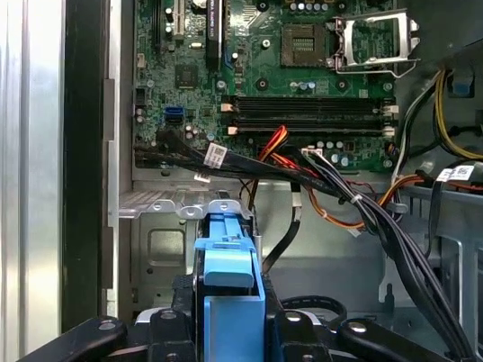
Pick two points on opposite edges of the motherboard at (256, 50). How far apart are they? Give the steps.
True size: about 24.0 cm
Opposite edges: (137, 50), (398, 50)
Apparent size = 398 - 137 = 261 px
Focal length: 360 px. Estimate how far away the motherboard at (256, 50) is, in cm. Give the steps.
Depth = focal length * true size / apparent size = 360 * 24.0 / 261 = 33.1 cm
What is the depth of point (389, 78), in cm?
33.3
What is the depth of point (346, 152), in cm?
33.2
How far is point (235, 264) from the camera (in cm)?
12.3
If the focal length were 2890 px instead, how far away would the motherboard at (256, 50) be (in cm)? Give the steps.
Depth = focal length * true size / apparent size = 2890 * 24.0 / 261 = 265.7 cm
